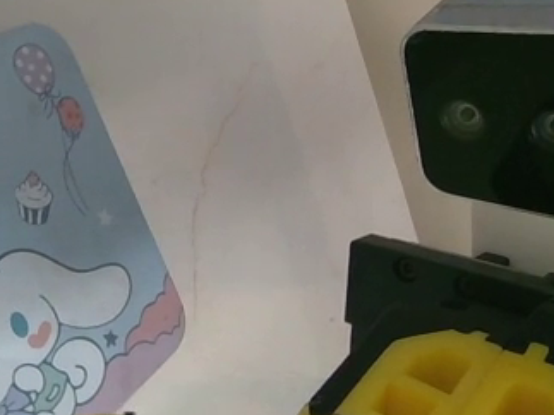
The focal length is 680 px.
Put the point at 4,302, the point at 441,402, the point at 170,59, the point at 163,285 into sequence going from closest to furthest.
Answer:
the point at 441,402, the point at 4,302, the point at 163,285, the point at 170,59

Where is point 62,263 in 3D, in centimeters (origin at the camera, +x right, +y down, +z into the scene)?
(-6.9, 1.8, 21.4)

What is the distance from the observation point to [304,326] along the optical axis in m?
0.466

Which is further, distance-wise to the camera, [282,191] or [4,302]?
[282,191]

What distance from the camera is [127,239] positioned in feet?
0.786

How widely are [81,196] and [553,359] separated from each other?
153 mm

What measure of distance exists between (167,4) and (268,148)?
12.0 cm

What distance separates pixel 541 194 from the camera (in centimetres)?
14.1

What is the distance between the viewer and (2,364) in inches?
7.50

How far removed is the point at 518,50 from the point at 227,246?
0.975ft

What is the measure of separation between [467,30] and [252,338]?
313 mm

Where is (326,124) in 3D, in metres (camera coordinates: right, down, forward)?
(0.038, -0.066, 0.538)

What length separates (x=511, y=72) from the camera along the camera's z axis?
12.8cm

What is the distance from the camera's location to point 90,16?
0.343 metres

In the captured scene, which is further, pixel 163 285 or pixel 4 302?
pixel 163 285

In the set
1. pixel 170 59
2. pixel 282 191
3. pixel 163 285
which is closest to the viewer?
pixel 163 285

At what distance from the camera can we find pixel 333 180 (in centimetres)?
53.1

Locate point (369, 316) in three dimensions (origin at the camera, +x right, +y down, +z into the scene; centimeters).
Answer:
(2.4, 2.8, 17.8)

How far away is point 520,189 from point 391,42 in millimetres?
527

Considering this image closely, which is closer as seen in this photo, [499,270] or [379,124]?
[499,270]

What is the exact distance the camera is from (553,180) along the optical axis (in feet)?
0.451

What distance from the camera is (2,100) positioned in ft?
0.664
